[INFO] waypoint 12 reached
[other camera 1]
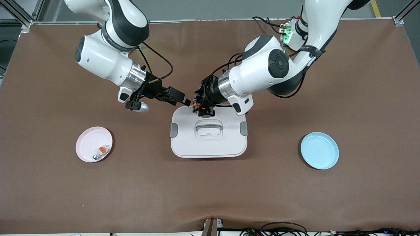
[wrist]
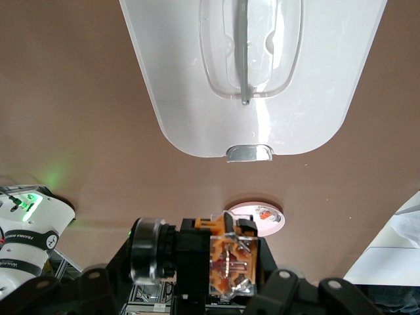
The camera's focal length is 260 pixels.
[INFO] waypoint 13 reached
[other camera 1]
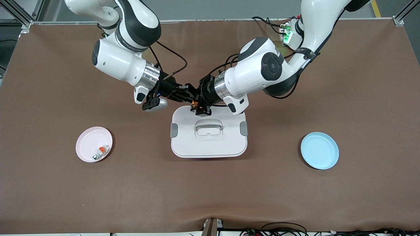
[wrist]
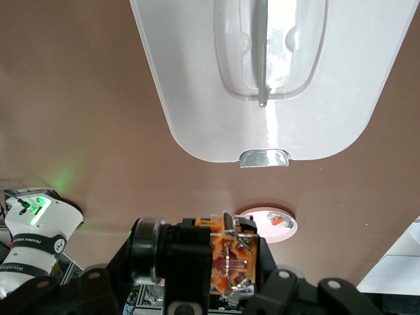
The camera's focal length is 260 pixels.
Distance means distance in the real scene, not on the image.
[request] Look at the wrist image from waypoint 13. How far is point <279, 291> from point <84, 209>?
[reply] Approximately 78.9 centimetres.
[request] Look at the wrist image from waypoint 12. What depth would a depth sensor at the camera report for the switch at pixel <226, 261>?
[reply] The switch at pixel <226, 261> sits about 12.9 centimetres away.
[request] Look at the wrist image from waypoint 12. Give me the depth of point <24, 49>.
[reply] The depth is 41.8 centimetres.
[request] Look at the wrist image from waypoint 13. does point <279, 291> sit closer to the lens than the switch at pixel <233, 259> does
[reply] Yes
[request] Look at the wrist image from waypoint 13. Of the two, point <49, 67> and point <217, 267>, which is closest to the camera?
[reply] Pretty sure it's point <217, 267>.
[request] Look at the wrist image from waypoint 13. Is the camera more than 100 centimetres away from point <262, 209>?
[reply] No
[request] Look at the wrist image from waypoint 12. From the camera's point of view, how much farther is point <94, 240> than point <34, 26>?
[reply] Roughly 54.9 centimetres farther from the camera.
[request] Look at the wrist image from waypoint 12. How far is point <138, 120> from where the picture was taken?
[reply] 51.5 centimetres from the camera.
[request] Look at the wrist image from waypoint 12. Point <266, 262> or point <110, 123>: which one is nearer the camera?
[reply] Point <266, 262> is closer.
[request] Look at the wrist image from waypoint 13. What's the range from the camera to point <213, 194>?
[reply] Depth: 65.5 centimetres.
